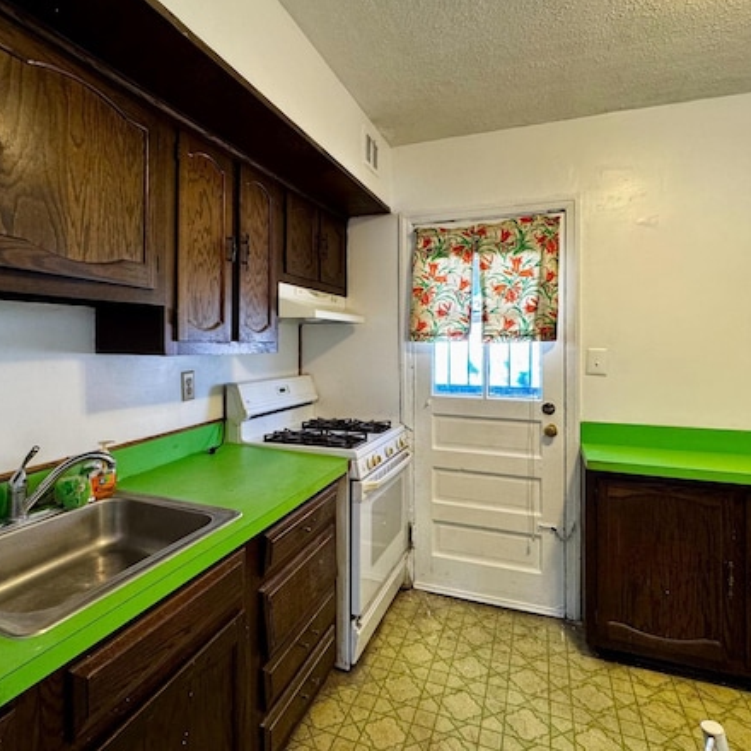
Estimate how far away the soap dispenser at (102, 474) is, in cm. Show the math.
Opposite edges: (102, 441), (104, 498)
Real span ≈ 18.0 cm
Span in pixels = sqrt((104 - 102)^2 + (498 - 441)^2) = 57 px
Focal length ≈ 490 px
Depth = focal length * real span / span in pixels = 490 * 18.0 / 57 = 154.7 cm
